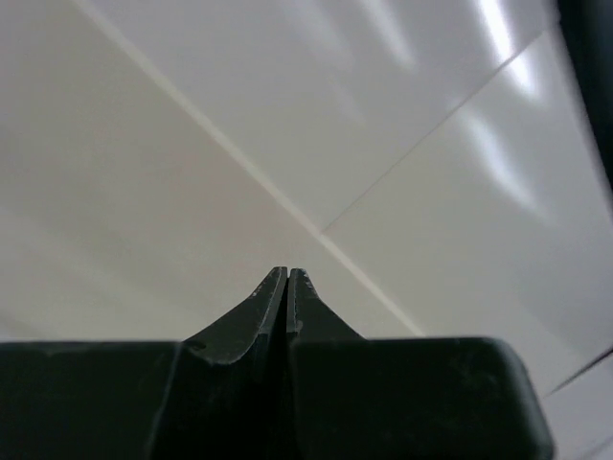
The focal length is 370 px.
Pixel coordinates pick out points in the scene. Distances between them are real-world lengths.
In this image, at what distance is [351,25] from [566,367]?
1130mm

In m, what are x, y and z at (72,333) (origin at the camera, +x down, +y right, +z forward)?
(0.191, -0.445, 0.725)

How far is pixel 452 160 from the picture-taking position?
778 millimetres

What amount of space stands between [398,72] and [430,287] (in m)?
0.501

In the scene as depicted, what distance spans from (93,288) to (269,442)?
0.720 m

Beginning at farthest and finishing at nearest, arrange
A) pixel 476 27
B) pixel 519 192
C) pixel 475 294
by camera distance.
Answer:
pixel 475 294
pixel 519 192
pixel 476 27

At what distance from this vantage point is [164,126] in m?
0.606

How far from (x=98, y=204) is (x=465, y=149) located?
2.347 feet

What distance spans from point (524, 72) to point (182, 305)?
2.712 feet

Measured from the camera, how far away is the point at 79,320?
71.7 cm

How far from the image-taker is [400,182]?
77.4 centimetres

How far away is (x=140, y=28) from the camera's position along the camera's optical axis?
54.2cm

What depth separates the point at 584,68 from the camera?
2.489 ft

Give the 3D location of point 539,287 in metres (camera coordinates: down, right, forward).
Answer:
(0.138, 0.627, 0.965)

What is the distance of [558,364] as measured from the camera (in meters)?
1.085

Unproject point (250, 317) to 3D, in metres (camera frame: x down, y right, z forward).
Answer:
(0.020, -0.012, 0.092)

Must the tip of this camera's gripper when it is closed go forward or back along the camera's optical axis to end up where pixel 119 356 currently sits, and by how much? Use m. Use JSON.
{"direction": "back", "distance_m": 0.116}

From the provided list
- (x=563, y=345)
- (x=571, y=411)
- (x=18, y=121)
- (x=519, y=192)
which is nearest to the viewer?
(x=18, y=121)

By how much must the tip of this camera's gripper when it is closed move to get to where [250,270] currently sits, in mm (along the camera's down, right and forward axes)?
(55, -95, 610)

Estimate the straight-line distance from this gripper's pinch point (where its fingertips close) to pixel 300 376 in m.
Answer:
0.118

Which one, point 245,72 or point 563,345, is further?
point 563,345

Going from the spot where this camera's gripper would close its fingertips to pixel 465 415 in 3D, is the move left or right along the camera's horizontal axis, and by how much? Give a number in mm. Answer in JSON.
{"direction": "right", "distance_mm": 18}

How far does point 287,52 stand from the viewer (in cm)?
61.1

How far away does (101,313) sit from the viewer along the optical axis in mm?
721

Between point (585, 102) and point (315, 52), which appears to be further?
point (585, 102)

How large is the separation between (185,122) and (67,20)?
0.201 meters

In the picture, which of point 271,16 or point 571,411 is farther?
point 571,411
